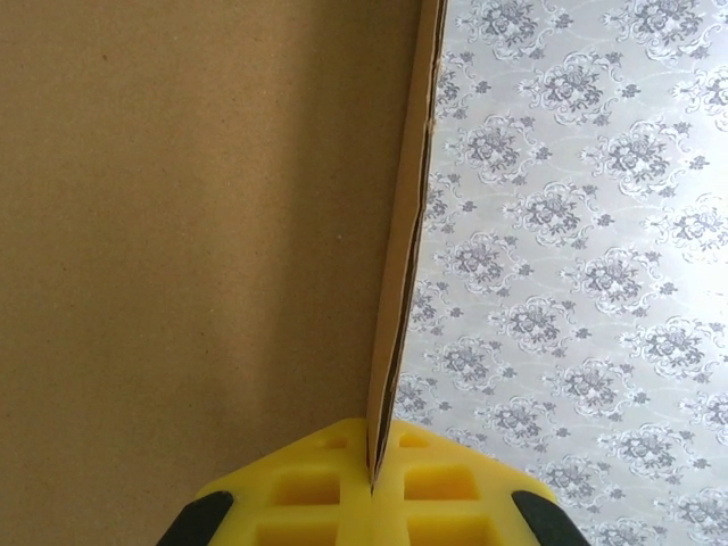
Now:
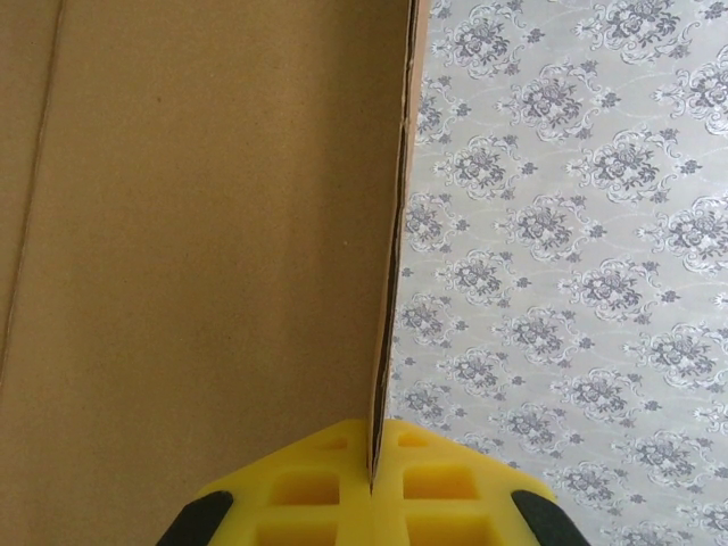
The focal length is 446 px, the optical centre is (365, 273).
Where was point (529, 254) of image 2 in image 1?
[534, 239]
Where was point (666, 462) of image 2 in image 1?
[649, 454]
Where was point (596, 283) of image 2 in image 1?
[599, 273]
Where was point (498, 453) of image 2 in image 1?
[480, 449]
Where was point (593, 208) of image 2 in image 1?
[603, 198]
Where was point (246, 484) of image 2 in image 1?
on the gripper
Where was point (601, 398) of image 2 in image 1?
[591, 391]
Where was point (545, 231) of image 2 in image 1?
[554, 217]
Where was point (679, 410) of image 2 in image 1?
[666, 401]
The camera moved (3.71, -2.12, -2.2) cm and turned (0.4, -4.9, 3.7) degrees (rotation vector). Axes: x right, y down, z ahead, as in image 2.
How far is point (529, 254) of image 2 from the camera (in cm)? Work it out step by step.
In image 1: (534, 239)
Lens distortion: small
Without the rotation = (534, 239) rotated by (-0.4, 4.9, -3.7) degrees = (576, 228)
Shift in x = 576 - 529 = 47 px
Pixels from centre = 576 - 365 = 211 px
Depth = (focal length × move right - pixels from centre × move ahead) / shift = (446 × 3.71 - 211 × (-2.2)) / 47 = (1654.66 - (-464.2)) / 47 = 2118.86 / 47 = 45.1 cm
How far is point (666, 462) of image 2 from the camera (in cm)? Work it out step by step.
In image 1: (649, 454)
Lens distortion: small
Without the rotation = (649, 454) rotated by (-0.4, 4.9, -3.7) degrees = (719, 448)
Shift in x = 719 - 666 = 53 px
Pixels from centre = 719 - 365 = 354 px
Depth = (focal length × move right - pixels from centre × move ahead) / shift = (446 × 3.71 - 354 × (-2.2)) / 53 = (1654.66 - (-778.8)) / 53 = 2433.46 / 53 = 45.9 cm
